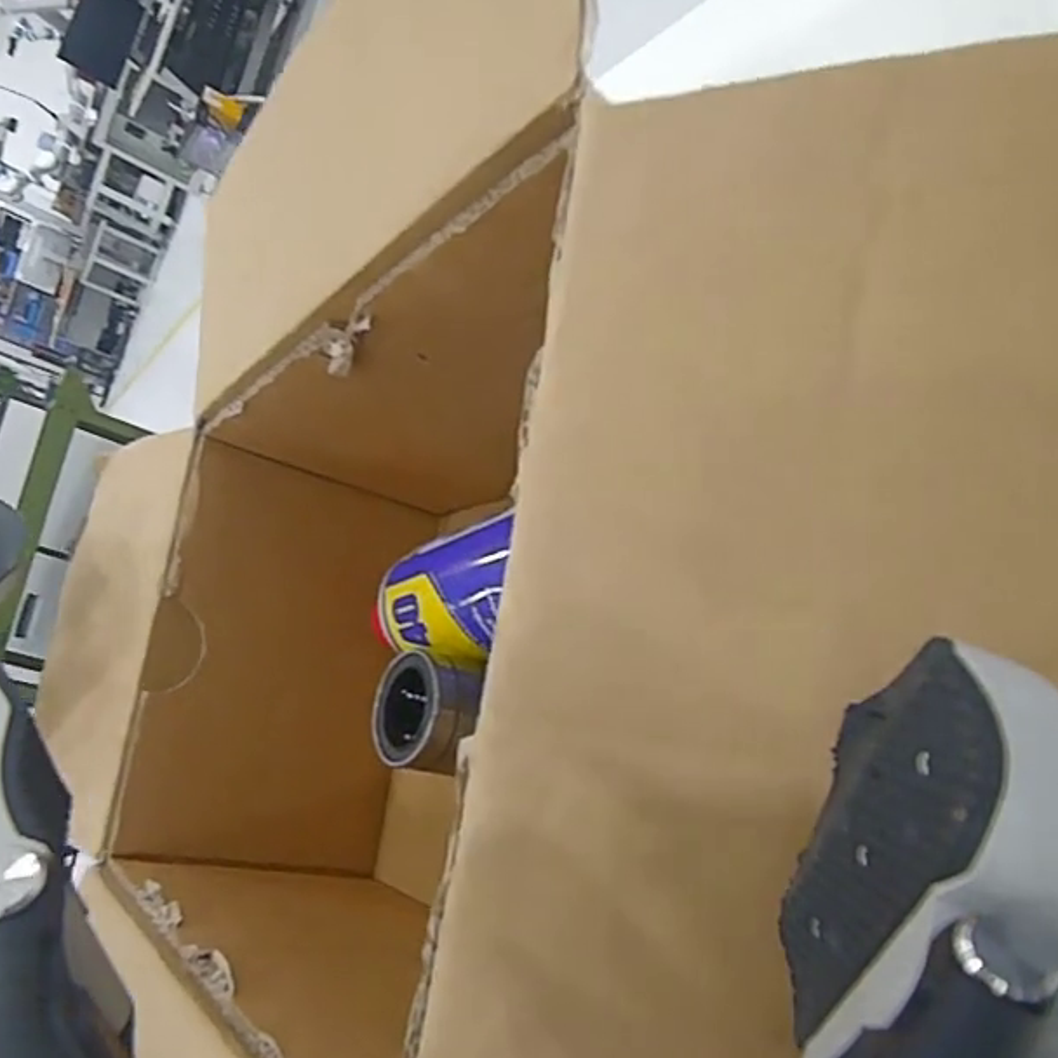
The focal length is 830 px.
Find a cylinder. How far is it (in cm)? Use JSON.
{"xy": [428, 705], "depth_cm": 33.6}
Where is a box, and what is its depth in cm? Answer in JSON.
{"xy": [815, 373], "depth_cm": 14.3}
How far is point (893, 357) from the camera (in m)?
0.136
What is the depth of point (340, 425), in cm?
38.9
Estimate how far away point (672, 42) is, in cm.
44.3
